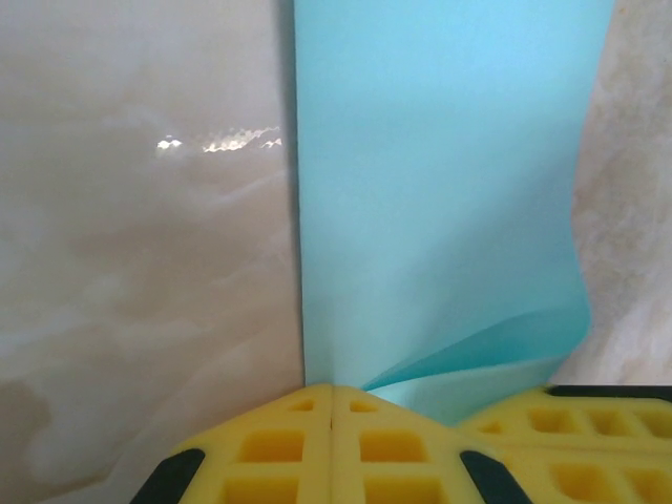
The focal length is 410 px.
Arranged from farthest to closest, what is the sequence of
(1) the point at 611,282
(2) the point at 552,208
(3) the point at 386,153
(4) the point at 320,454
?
(1) the point at 611,282
(2) the point at 552,208
(3) the point at 386,153
(4) the point at 320,454

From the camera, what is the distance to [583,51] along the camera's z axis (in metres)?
0.11

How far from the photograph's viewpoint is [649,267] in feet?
0.57

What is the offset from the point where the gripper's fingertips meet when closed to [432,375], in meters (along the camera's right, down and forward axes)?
(0.027, -0.002, 0.018)

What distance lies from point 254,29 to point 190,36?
0.01m

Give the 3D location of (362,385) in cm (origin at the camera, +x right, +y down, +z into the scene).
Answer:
(0.8, 3.1, 9.9)

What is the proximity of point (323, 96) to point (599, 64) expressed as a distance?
0.09 meters

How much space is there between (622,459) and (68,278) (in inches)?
3.88

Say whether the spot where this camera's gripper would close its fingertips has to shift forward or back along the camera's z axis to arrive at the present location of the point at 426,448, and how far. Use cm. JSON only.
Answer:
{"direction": "back", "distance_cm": 2.9}

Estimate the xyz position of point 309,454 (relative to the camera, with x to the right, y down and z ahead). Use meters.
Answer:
(-0.003, 0.031, 0.063)

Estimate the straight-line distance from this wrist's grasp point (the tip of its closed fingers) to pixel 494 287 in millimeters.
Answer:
57

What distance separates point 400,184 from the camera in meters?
0.09

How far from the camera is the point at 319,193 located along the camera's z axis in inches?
3.13

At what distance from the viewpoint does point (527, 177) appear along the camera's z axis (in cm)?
11.2

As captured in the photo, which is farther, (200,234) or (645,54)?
(645,54)

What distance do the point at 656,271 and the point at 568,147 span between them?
0.10 metres

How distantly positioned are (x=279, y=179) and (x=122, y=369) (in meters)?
0.04

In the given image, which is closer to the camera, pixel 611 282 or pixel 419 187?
pixel 419 187

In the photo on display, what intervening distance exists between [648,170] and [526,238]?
0.07 metres

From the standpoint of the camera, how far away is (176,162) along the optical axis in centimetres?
6.4

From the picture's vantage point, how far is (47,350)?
61 millimetres

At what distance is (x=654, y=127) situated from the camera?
0.477ft

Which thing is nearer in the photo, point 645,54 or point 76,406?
point 76,406

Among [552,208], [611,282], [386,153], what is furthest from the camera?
[611,282]

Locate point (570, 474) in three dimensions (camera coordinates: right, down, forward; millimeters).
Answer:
(44, 40, 74)

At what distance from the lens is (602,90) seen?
4.79 inches

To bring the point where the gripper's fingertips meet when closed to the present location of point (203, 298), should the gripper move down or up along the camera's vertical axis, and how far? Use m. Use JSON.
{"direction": "up", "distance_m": 0.027}
